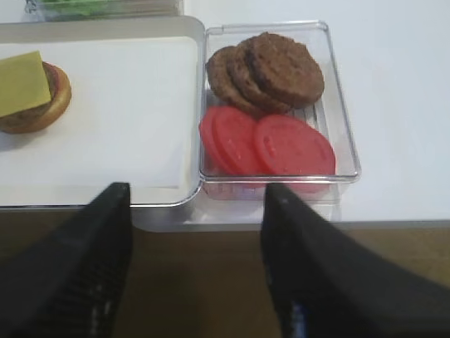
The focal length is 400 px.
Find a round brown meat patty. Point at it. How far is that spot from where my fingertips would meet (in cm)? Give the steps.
Where the fingertips would meet: at (196, 211), depth ≈ 12.2 cm
Round brown meat patty: at (287, 72), depth ≈ 40.9 cm
Ahead = object depth - fingertip depth = 40.9 - 12.2 = 28.7 cm
Right of the fingertips ≈ 9.1 cm
Down from the fingertips ≈ -8.2 cm
Straight-line distance = sqrt(ahead^2 + right^2 + down^2) = sqrt(28.7^2 + 9.1^2 + (-8.2)^2) = 31.2 cm
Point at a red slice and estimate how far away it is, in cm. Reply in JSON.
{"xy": [233, 126], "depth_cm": 37.2}
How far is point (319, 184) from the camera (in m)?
0.351
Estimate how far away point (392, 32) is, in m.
0.498
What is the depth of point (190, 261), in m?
1.194
